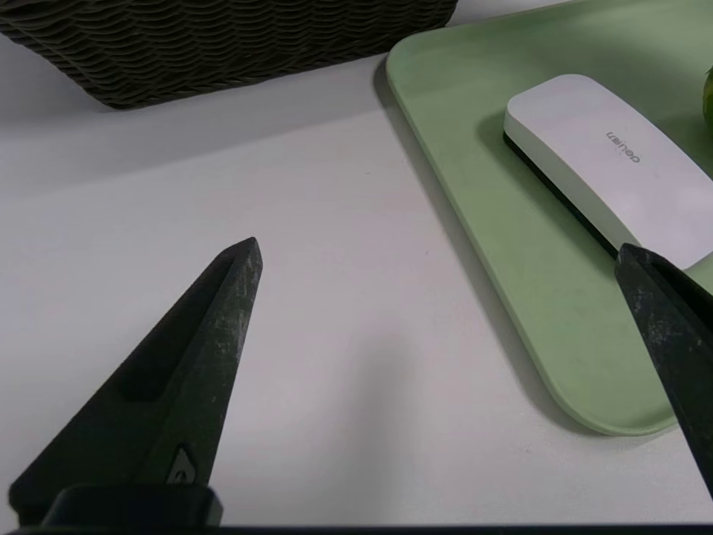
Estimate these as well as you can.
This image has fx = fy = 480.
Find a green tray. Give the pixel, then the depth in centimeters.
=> <520, 298>, 22.9 centimeters
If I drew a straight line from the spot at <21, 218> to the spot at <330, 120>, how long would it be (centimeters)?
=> 17.6 centimeters
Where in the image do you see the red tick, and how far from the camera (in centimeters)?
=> I don't see the red tick anywhere in the frame.
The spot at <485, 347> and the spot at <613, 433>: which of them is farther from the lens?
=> The spot at <485, 347>
